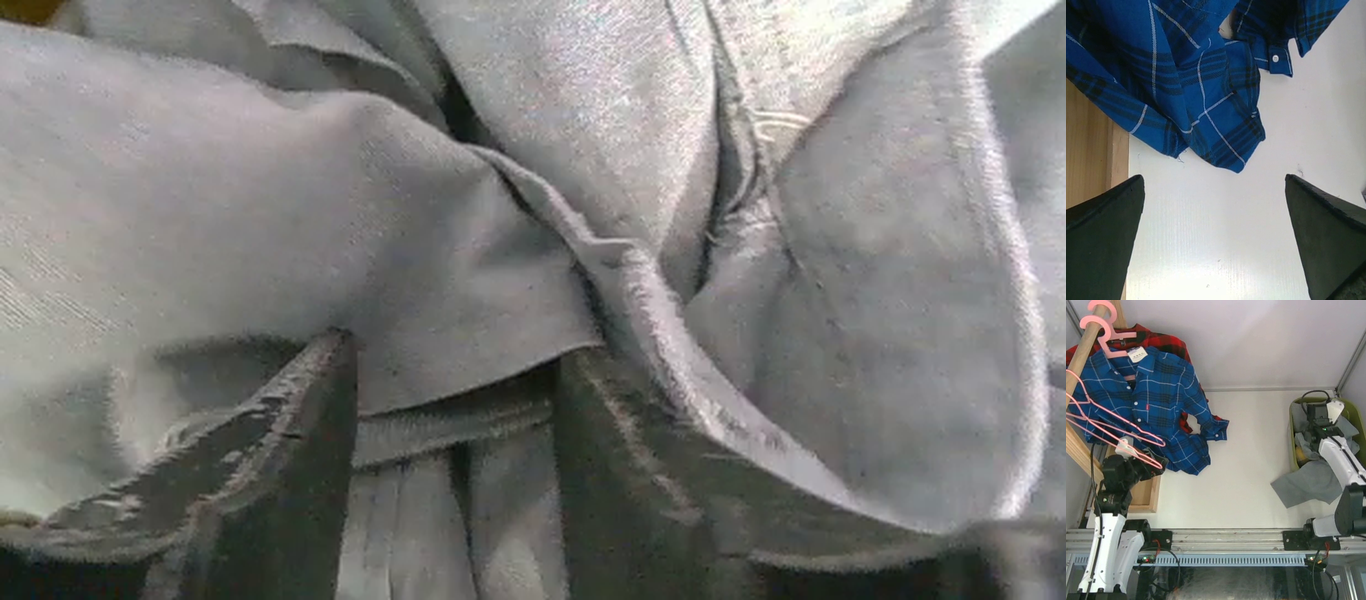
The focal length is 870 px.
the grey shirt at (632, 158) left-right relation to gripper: right
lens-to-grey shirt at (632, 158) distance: 13 centimetres
